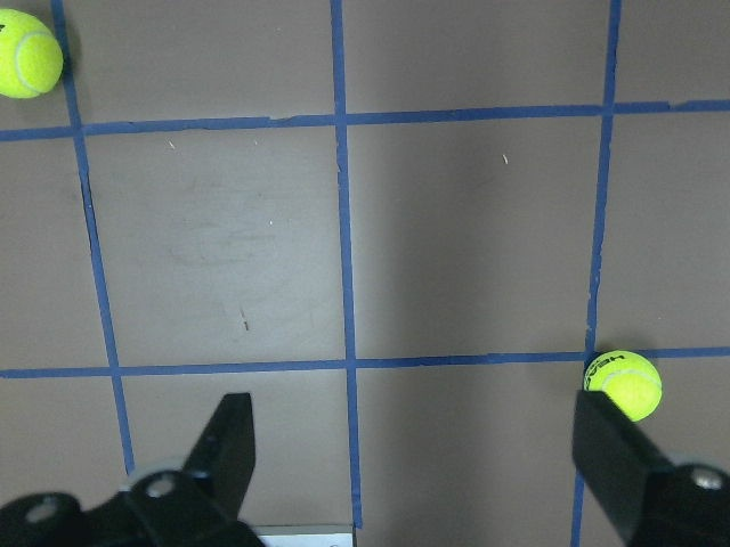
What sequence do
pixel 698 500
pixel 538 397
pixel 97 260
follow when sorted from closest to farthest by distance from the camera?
pixel 698 500 < pixel 97 260 < pixel 538 397

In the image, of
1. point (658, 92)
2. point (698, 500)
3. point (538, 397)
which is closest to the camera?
point (698, 500)

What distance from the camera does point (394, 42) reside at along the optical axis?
463 millimetres

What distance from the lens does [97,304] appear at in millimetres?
523

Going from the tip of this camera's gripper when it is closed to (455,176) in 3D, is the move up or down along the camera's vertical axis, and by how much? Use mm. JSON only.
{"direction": "up", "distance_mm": 127}

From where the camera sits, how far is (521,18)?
458 millimetres

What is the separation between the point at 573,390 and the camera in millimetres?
545

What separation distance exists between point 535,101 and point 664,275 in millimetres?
211

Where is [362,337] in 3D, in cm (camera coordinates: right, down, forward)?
(-1.2, 6.6, 53.1)

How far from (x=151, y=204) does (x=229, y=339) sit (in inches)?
5.87

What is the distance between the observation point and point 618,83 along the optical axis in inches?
18.57

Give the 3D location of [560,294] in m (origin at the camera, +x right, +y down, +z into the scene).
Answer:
(0.182, 0.022, 0.521)

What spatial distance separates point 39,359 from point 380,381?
0.345m

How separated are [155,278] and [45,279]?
0.108 m

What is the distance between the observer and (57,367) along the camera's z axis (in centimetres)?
53.9

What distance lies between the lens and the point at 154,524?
0.088 metres

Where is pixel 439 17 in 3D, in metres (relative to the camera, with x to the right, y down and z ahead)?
(0.056, -0.219, 0.458)

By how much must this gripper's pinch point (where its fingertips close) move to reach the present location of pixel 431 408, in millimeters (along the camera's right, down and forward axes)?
(48, 103, 392)

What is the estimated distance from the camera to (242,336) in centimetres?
53.1

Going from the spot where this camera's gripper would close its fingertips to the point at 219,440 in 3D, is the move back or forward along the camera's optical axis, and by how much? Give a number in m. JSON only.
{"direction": "back", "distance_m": 0.042}

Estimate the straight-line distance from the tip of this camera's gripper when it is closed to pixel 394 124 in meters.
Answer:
0.364

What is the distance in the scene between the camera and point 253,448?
0.145 m

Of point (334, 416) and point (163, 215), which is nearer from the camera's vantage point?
point (163, 215)

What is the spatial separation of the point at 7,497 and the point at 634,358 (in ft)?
2.193

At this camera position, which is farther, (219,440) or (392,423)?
(392,423)

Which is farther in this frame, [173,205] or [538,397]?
[538,397]

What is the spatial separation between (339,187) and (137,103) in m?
0.194
